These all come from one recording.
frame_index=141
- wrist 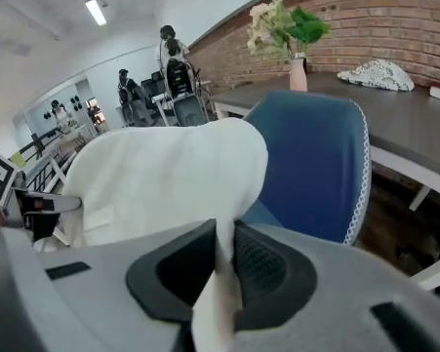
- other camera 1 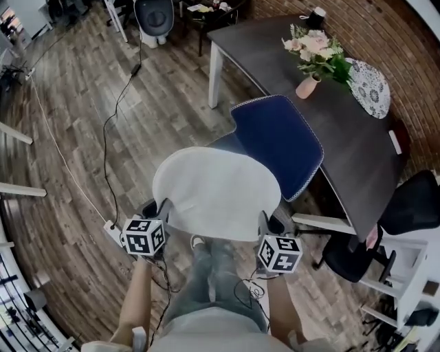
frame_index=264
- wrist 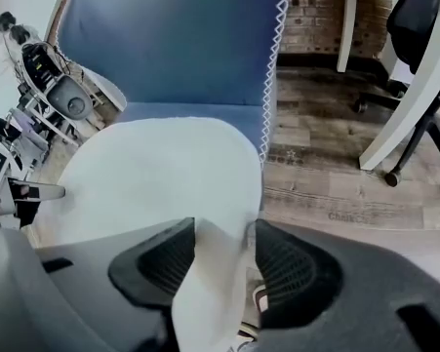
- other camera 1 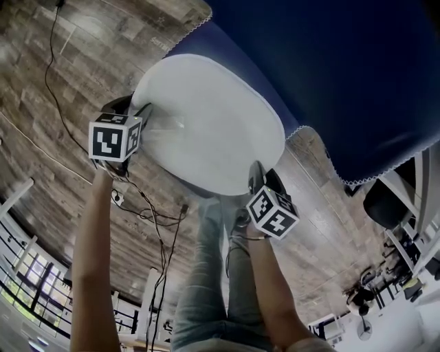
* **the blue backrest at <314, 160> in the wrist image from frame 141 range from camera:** 1ft
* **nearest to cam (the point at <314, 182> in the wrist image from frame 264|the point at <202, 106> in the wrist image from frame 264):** the point at <202, 106> in the wrist image from frame 264
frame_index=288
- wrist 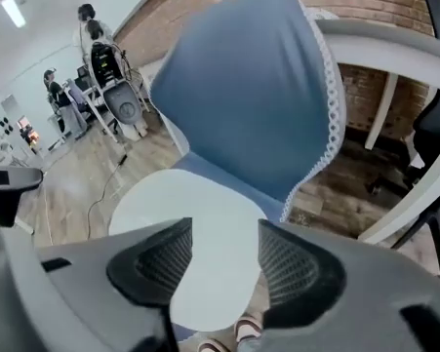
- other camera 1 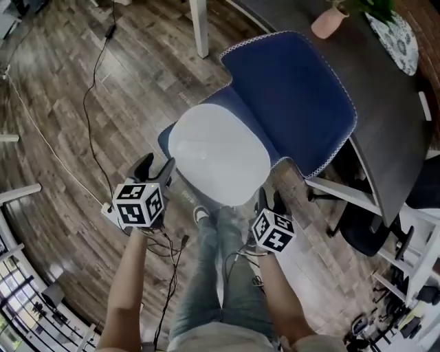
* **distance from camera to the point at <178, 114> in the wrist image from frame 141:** 5ft
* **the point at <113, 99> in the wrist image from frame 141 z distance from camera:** 11ft
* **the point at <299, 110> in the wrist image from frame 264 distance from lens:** 2ft
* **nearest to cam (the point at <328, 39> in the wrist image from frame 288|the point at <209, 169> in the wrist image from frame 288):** the point at <328, 39> in the wrist image from frame 288
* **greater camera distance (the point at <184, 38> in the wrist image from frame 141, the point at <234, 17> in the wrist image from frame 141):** the point at <184, 38> in the wrist image from frame 141
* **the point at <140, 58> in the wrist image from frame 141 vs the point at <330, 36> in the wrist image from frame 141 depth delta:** 8ft
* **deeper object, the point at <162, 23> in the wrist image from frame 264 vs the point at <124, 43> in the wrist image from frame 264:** the point at <124, 43> in the wrist image from frame 264
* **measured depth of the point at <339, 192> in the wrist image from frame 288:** 2ft
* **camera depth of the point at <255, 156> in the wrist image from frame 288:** 1ft
